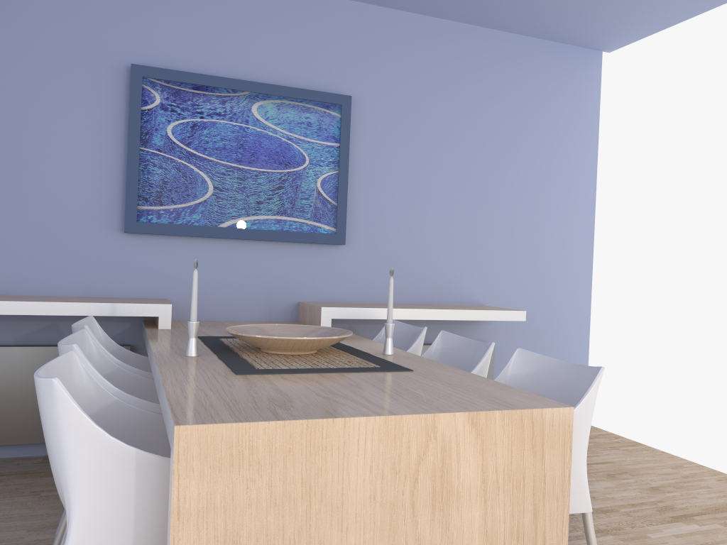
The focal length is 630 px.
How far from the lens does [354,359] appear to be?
91.2 inches

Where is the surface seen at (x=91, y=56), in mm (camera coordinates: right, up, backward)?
(-1447, 1152, -3354)

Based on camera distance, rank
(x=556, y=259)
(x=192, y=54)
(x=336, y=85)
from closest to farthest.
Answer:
(x=192, y=54) < (x=336, y=85) < (x=556, y=259)

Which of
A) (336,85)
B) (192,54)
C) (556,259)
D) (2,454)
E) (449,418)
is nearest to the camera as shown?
(449,418)

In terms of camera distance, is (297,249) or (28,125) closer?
(28,125)

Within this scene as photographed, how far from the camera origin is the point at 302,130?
370cm

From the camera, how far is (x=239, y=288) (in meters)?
3.66

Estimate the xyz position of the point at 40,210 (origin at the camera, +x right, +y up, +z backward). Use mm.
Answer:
(-1682, 324, -3283)

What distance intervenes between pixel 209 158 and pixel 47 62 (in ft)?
3.08

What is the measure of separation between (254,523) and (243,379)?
55cm

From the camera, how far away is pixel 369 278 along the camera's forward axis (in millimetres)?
3945

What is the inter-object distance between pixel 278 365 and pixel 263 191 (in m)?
1.74

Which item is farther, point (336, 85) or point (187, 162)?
point (336, 85)

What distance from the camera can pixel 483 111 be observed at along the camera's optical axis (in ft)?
13.8

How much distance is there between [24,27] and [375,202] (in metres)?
2.12

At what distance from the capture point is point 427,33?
13.3 feet

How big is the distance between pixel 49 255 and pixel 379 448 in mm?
2552

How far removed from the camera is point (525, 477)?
1595mm

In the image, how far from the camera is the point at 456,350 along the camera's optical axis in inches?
109

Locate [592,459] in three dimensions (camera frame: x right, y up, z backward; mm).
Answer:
(1335, -1091, -3670)

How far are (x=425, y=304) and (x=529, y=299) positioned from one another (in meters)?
0.81

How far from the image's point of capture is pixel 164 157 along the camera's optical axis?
3428mm

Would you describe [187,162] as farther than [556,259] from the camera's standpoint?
No
